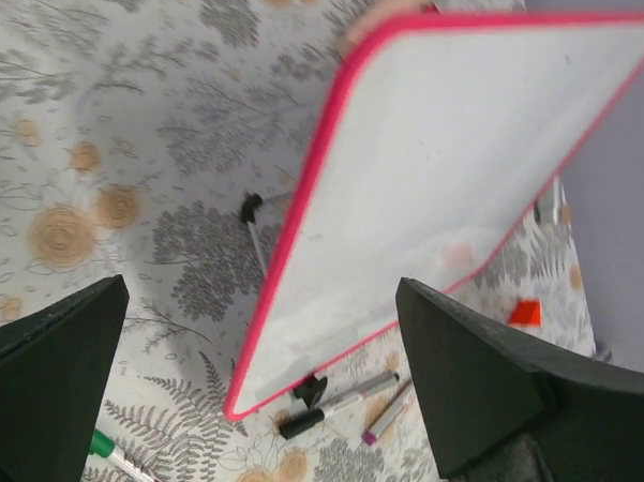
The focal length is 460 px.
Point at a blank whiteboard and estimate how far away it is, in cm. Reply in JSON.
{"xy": [469, 99], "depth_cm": 20.9}
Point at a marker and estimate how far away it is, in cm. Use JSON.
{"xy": [385, 380], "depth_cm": 43.5}
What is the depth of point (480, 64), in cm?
19.4
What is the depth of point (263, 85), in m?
0.397
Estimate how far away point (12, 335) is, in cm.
9.5
